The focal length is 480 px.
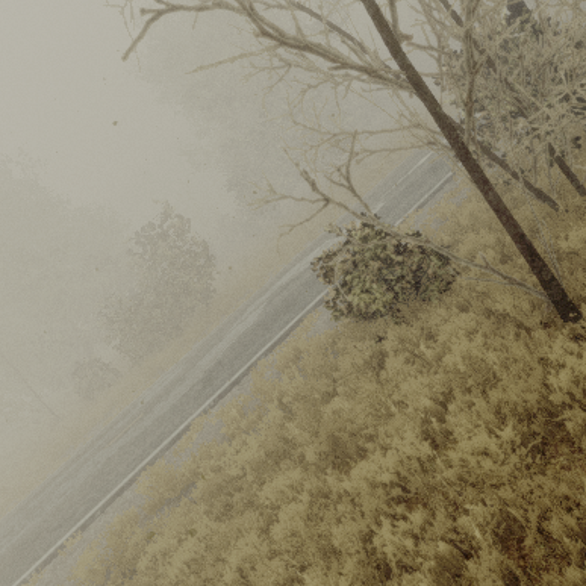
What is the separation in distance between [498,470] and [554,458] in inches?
32.9

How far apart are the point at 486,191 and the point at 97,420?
19.6 m

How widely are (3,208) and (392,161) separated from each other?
23.6m

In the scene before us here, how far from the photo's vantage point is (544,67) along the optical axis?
6280 millimetres

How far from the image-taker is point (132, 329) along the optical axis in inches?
945

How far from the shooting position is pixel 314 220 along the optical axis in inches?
1005

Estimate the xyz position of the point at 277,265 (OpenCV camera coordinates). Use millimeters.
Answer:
(-753, -1399, 22926)

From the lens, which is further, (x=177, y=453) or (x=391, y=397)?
(x=177, y=453)

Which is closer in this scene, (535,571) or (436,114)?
(535,571)

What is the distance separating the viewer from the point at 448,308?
26.7ft

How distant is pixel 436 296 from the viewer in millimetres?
8211

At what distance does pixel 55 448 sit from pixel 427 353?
17910mm

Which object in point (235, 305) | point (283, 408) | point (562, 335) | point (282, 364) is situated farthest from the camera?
point (235, 305)

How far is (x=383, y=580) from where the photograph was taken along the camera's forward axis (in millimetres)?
4866

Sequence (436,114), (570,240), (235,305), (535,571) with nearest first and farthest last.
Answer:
(535,571) → (436,114) → (570,240) → (235,305)

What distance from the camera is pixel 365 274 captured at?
331 inches

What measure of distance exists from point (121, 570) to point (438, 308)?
6.47m

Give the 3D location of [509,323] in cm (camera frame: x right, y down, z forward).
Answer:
(291, 36, 677)

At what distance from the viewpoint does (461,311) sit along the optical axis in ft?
26.3

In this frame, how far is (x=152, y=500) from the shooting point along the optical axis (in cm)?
946

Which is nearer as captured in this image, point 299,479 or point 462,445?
point 462,445
